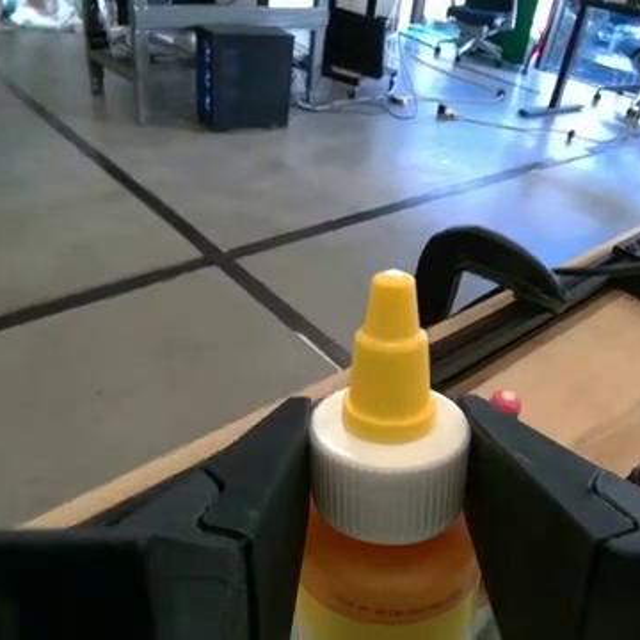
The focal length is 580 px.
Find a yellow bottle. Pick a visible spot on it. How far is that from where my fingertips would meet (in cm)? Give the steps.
Where the fingertips would meet: at (389, 426), depth ≈ 11.0 cm
Yellow bottle: at (390, 571), depth ≈ 9.3 cm
Ahead = object depth − fingertip depth = 9.3 − 11.0 = -1.7 cm
Right of the fingertips ≈ -0.1 cm
Down from the fingertips ≈ 2.1 cm
Straight-line distance = √(ahead² + right² + down²) = √((-1.7)² + (-0.1)² + 2.1²) = 2.7 cm
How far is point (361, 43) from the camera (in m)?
3.382
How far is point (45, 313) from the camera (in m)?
1.617
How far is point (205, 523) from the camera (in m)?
0.061
